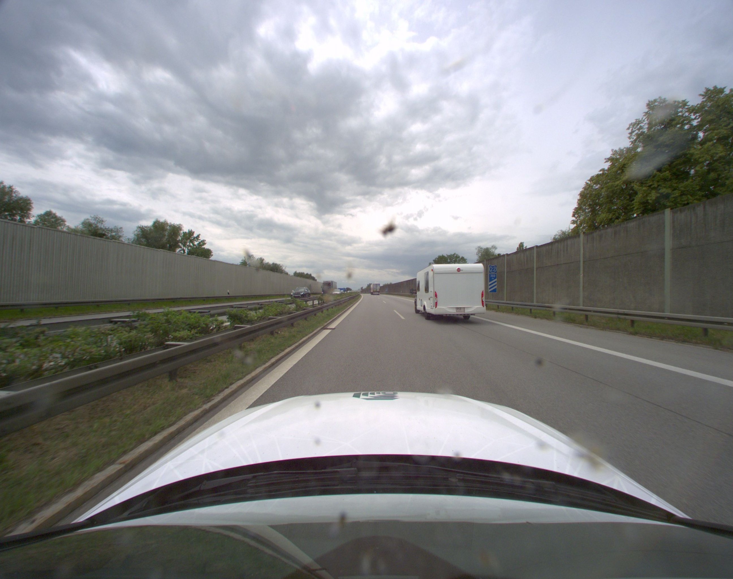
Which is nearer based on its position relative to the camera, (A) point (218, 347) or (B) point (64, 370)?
(B) point (64, 370)

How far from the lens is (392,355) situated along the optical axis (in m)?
6.35

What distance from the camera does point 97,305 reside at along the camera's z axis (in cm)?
1559

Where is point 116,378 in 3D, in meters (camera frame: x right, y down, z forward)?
(-2.68, 0.93, 2.88)

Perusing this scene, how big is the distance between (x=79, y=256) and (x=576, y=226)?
143 ft

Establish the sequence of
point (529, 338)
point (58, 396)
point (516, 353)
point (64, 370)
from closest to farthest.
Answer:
point (58, 396) < point (64, 370) < point (516, 353) < point (529, 338)

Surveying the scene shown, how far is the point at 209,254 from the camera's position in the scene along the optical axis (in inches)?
2378

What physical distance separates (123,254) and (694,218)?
97.5 feet

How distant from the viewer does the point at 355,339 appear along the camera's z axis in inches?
332

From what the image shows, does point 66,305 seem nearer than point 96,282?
Yes

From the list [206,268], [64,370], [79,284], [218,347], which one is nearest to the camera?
[64,370]

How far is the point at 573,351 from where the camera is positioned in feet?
20.7

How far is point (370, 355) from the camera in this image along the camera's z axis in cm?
632

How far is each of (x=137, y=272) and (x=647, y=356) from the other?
27390mm

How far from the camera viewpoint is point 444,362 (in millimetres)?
5655

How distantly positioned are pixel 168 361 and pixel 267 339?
12.0 feet

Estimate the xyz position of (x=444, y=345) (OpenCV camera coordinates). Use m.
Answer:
(1.97, 1.53, 7.34)

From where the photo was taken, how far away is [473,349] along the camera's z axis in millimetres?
6804

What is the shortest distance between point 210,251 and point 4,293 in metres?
57.7

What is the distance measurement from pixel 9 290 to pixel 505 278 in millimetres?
27593

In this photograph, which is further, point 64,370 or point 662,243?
point 662,243

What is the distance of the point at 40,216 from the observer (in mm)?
42059

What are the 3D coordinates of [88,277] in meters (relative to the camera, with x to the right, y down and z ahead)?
(-17.35, -0.61, 16.78)
